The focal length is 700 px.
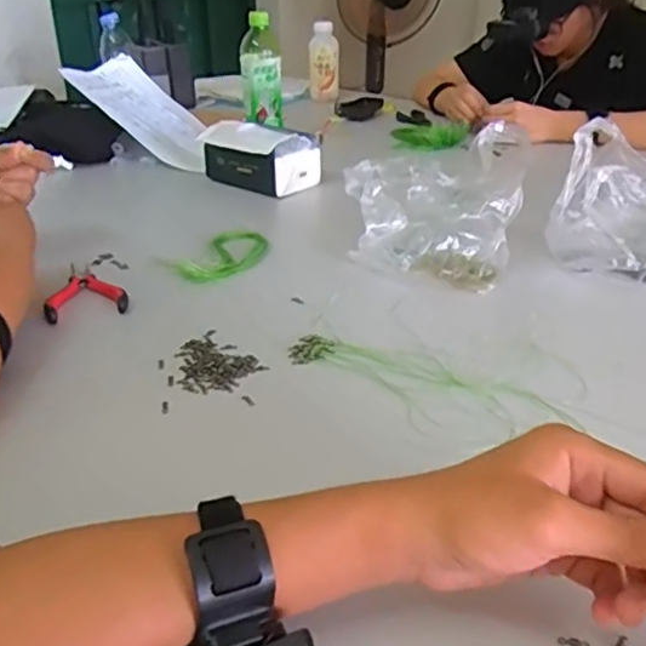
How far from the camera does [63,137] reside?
3.732 feet

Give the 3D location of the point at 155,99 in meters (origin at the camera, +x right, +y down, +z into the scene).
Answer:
(-0.294, -0.392, 1.232)

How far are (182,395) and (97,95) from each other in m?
0.82

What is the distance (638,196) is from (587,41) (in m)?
0.71

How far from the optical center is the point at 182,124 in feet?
4.18

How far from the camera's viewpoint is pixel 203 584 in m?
0.30

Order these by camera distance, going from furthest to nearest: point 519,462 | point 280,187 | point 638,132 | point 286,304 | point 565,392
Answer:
point 638,132, point 280,187, point 286,304, point 565,392, point 519,462

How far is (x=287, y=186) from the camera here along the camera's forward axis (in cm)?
95.3

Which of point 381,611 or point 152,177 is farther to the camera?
point 152,177

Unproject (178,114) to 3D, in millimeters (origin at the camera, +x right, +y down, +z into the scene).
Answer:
(-260, -376, 1263)

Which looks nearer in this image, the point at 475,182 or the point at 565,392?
the point at 565,392

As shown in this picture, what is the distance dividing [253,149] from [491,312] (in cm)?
46.1

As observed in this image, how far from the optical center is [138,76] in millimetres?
1244

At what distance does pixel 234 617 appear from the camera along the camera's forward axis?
0.31 metres

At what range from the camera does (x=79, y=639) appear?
0.973ft

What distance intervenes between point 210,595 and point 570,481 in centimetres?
17.0

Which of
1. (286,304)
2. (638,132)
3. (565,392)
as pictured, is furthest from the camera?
(638,132)

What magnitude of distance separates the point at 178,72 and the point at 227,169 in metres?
0.59

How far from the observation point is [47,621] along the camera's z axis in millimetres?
299

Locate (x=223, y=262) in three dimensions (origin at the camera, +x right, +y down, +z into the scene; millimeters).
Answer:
(-108, -66, 759)

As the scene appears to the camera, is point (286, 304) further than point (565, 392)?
Yes

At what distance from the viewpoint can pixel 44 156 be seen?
77.0 cm

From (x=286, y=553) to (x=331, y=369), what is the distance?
262mm
